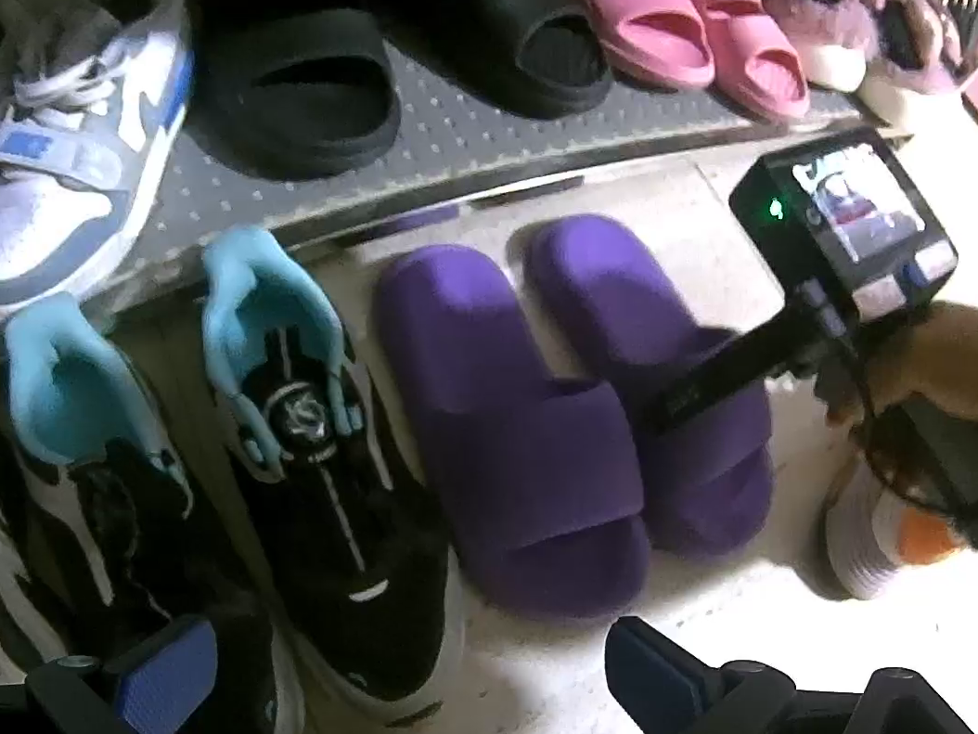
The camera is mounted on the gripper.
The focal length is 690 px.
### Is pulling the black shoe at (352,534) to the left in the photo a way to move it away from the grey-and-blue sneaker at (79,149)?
no

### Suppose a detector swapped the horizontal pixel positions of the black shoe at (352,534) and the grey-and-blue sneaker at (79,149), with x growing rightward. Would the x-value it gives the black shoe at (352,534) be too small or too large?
too small

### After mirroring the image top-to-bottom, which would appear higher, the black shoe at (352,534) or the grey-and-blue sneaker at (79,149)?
the black shoe

